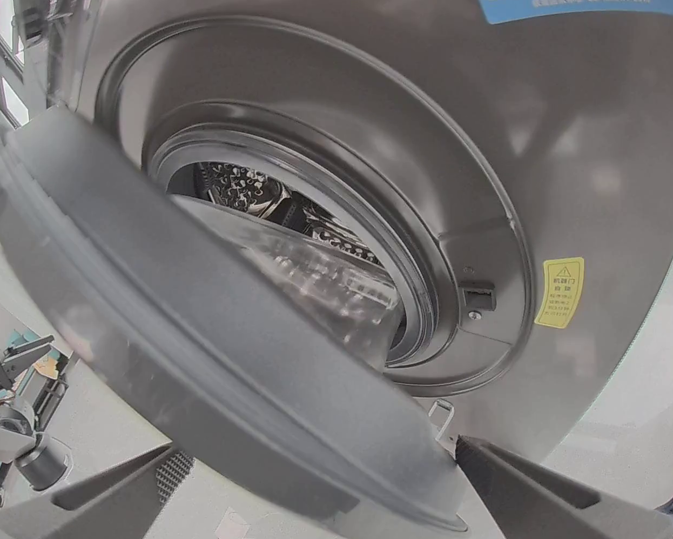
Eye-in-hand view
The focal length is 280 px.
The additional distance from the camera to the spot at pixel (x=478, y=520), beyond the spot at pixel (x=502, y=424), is 10.9 cm.
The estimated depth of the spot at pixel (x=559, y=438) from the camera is 20.8 cm.
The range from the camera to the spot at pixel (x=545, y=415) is 18.7 cm.
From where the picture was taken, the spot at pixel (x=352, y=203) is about 13.6 cm away.
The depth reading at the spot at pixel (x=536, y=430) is 21.4 cm.
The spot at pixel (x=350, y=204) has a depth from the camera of 13.7 cm.
